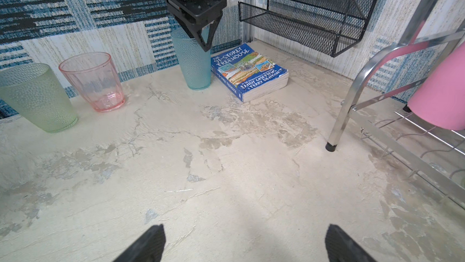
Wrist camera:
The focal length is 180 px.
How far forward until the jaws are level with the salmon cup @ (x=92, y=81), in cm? Around 28.2 cm
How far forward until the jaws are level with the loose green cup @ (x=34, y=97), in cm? Around 22.7 cm
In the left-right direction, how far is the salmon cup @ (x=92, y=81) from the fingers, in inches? Left 10.9 in
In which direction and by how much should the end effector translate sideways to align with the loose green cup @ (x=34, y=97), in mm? Left 333 mm
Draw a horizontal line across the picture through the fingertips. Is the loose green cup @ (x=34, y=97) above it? Yes
